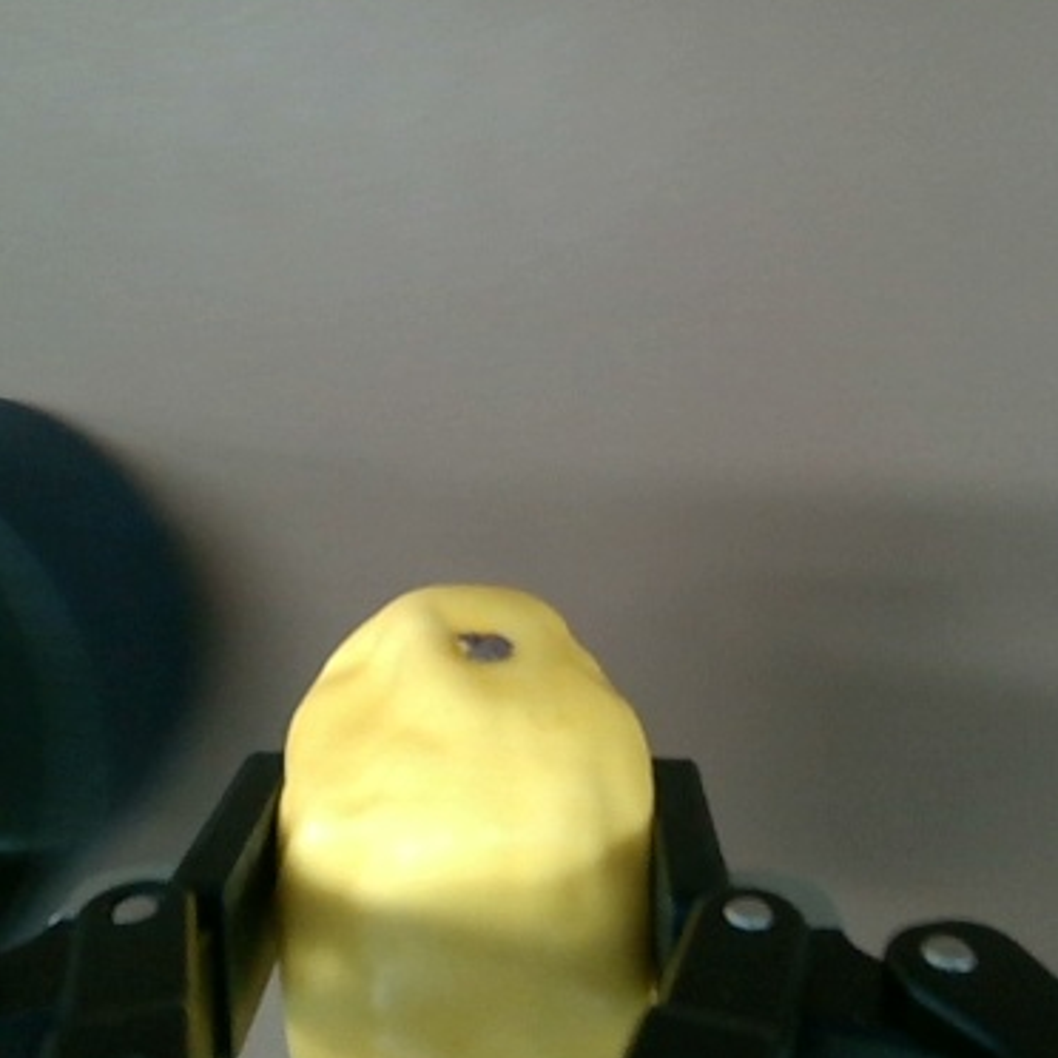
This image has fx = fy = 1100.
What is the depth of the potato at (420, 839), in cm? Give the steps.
Real size ~ 4.7 cm
Endpoints: (277, 839), (658, 839)
Size in pixels = 658 - 277 = 381 px
Depth = focal length * real size / size in pixels = 1100 * 4.7 / 381 = 13.6 cm
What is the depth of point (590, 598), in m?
0.337
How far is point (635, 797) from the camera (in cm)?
13.8
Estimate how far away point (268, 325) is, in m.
0.339
